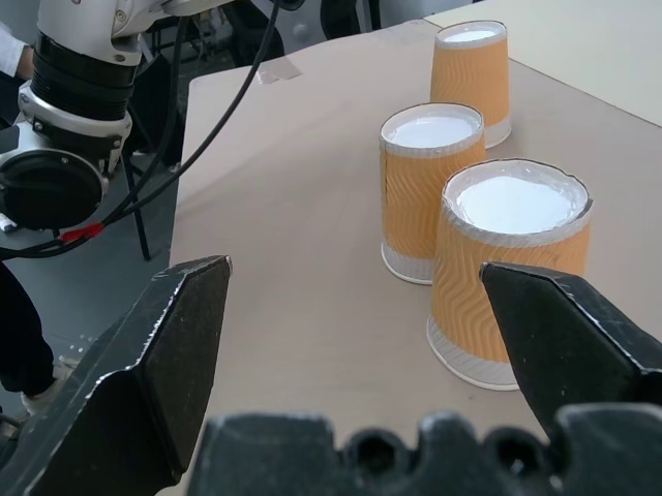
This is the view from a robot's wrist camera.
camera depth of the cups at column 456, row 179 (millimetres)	171
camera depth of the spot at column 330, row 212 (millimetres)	318
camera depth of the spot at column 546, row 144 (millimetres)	332
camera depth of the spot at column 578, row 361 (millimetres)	67
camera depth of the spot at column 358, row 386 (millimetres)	202
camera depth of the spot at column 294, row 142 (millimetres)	424
